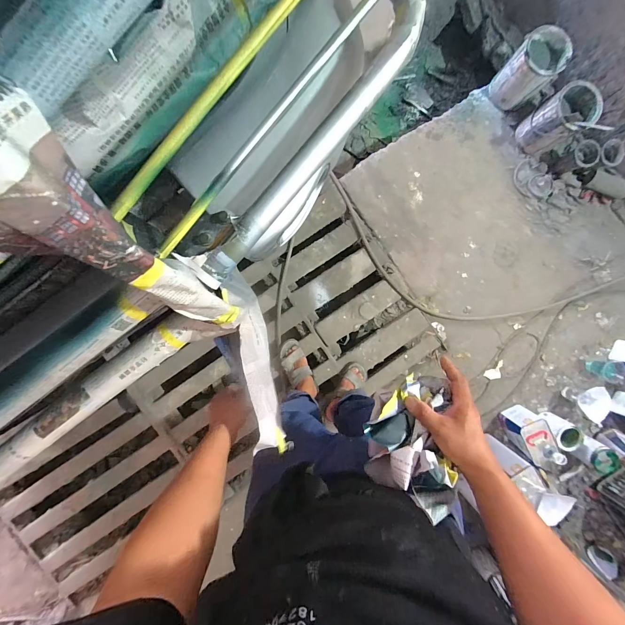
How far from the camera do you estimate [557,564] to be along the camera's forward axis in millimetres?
303

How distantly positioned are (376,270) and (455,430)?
0.955 metres

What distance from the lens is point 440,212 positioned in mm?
1275

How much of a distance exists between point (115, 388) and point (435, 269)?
122.7cm

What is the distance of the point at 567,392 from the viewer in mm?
1402

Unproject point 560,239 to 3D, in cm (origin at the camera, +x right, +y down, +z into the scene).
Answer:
(115.8, -33.9, 136.0)

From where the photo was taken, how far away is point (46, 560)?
1280 mm

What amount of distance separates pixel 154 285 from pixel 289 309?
0.964 metres

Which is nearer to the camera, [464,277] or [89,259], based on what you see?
[89,259]

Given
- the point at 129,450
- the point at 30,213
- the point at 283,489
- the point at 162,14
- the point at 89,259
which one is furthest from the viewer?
the point at 129,450

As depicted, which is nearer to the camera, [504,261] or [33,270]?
[33,270]

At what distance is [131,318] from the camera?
36.6cm

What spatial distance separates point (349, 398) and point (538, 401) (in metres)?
1.043

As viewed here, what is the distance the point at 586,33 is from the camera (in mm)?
1066

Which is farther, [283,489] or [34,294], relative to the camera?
[34,294]

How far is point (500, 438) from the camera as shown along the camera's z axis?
142.8cm

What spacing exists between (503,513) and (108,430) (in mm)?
1489

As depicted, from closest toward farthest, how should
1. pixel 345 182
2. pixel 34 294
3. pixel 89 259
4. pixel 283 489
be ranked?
pixel 89 259 < pixel 283 489 < pixel 34 294 < pixel 345 182

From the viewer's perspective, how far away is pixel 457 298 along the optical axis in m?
1.321

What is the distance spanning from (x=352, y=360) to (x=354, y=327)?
14.3 centimetres

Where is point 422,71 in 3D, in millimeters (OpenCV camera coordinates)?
(582, -1278, 1548)

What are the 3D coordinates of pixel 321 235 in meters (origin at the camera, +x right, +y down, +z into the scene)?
(0.040, -0.332, 1.260)

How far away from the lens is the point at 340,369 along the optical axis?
1.257 m
